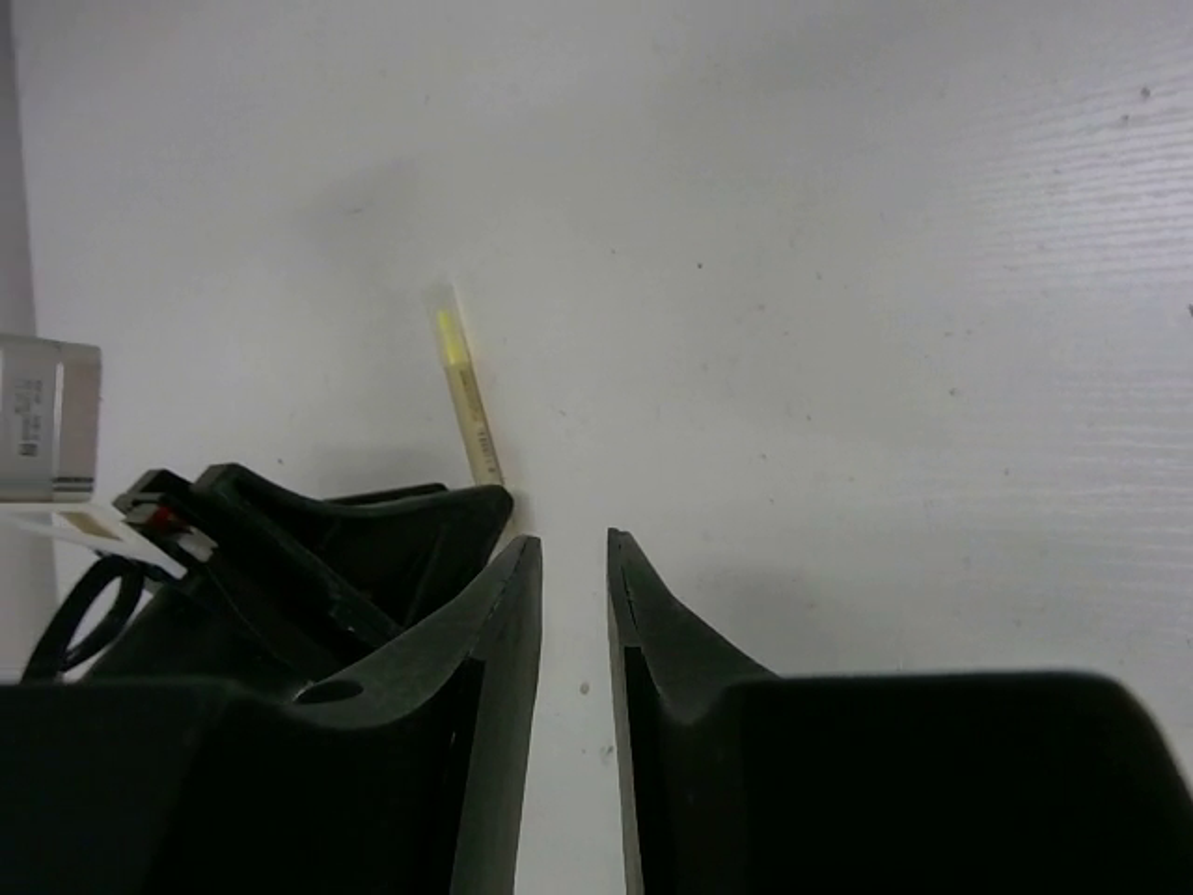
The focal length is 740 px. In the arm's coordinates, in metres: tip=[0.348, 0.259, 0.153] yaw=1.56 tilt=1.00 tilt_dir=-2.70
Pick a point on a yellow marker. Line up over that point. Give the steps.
Yellow marker: at (440, 297)
Where the gripper would land: (791, 501)
Gap right in the picture: about -0.160 m
Gap up in the picture: about 0.088 m
Picture right, in the arm's axes = (cos(yaw), sin(yaw)) = (cos(1.56), sin(1.56)) = (0.011, 1.000)
Picture up, in the arm's axes = (-sin(yaw), cos(yaw)) = (-1.000, 0.011)
Move = gap right * picture right + gap up * picture up = -0.160 * (0.011, 1.000) + 0.088 * (-1.000, 0.011) = (-0.090, -0.159) m
Target = tip + move = (0.348, 0.259) + (-0.090, -0.159) = (0.258, 0.100) m
Distance to move = sqrt((-0.090)^2 + (-0.159)^2) = 0.183 m
Already lined up (within 0.02 m)? 0.183 >= 0.02, so no
